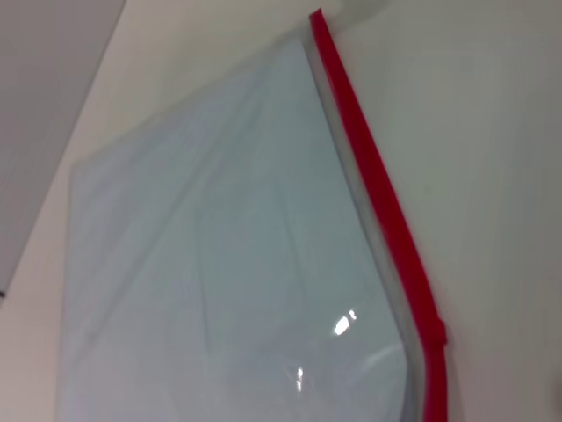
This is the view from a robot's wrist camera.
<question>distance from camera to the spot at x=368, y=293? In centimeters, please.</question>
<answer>about 27.4 cm</answer>
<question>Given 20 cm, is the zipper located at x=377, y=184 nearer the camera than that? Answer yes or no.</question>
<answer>no</answer>
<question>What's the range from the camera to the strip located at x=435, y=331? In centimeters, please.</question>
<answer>about 24.4 cm</answer>
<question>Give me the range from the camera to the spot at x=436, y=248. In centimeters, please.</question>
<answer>about 26.0 cm</answer>
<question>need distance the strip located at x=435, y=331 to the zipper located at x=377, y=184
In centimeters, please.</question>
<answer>about 8.9 cm</answer>
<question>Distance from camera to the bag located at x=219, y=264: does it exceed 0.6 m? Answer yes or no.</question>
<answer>no</answer>
